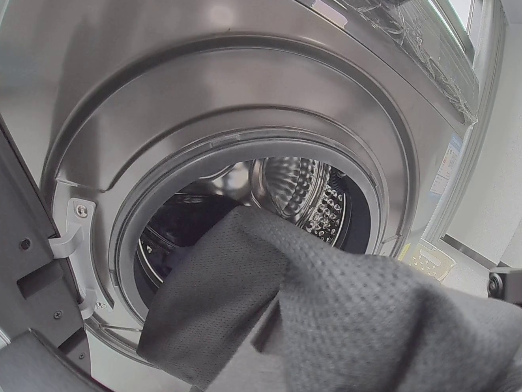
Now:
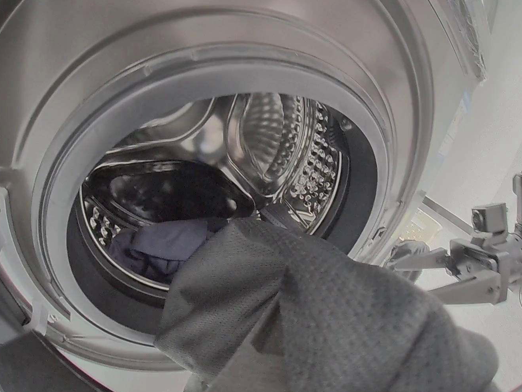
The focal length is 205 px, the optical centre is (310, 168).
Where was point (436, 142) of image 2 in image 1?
[426, 183]
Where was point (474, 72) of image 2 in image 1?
[457, 119]
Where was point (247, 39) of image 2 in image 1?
[269, 124]
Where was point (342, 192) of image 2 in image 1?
[347, 226]
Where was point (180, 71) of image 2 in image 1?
[230, 145]
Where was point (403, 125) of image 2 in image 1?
[391, 171]
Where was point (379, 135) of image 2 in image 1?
[367, 181]
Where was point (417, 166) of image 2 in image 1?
[409, 205]
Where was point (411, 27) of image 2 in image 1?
[387, 98]
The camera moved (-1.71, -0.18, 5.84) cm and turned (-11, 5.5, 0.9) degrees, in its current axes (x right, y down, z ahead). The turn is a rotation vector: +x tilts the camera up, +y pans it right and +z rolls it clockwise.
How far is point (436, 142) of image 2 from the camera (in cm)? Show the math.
In image 1: (426, 183)
Lens distortion: too large to triangulate
Estimated depth ≈ 24.6 cm
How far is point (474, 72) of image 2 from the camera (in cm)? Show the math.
In image 1: (457, 119)
Lens distortion: too large to triangulate
Estimated depth ≈ 22.2 cm
